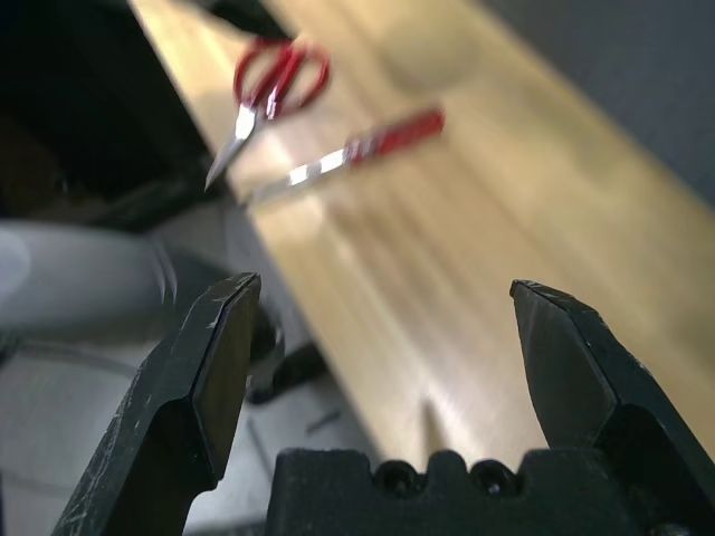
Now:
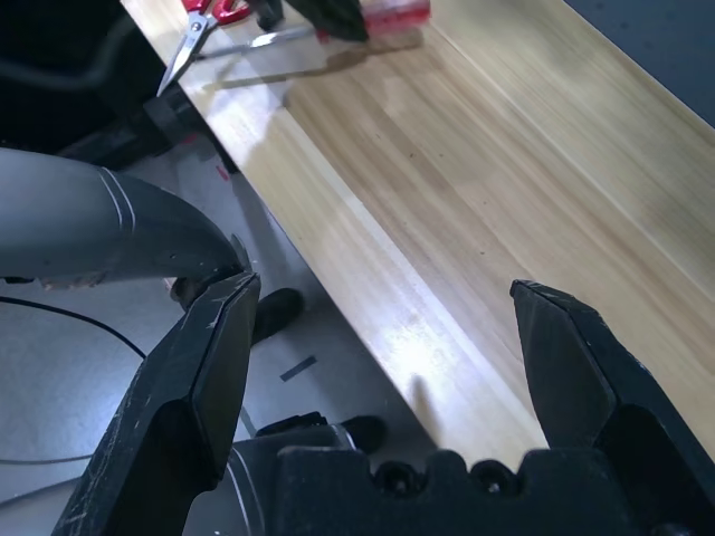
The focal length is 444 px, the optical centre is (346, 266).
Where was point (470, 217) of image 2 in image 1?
[489, 322]
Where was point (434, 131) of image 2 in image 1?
[458, 233]
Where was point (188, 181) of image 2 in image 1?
[233, 229]
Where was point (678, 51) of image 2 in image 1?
[706, 170]
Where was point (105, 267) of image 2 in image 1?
[146, 334]
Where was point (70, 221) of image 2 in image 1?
[119, 295]
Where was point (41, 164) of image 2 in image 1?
[100, 242]
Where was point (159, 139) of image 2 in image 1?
[210, 189]
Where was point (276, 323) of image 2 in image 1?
[305, 375]
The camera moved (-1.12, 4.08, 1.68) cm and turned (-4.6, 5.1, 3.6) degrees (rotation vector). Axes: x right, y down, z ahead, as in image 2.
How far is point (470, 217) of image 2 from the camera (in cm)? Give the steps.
Match in image 1: (489, 322)
Lens distortion: small
With the camera's turn undone = (489, 322) rotated by (4.6, -5.1, -3.6) degrees = (448, 278)
Shift in y = 278 − 217 = 61 px
Pixels from centre = 278 − 266 = 12 px
Depth = (focal length × move down − pixels from centre × move ahead) / shift = (444 × 4.08 − 12 × 1.68) / 61 = (1811.52 − 20.16) / 61 = 1791.36 / 61 = 29.4 cm
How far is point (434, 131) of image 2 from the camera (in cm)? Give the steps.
Match in image 1: (458, 233)
Lens distortion: small
With the camera's turn undone = (458, 233) rotated by (4.6, -5.1, -3.6) degrees = (414, 192)
Shift in y = 192 − 131 = 61 px
Pixels from centre = 192 − 266 = -74 px
Depth = (focal length × move down − pixels from centre × move ahead) / shift = (444 × 4.08 − (-74) × 1.68) / 61 = (1811.52 − (-124.32)) / 61 = 1935.84 / 61 = 31.7 cm
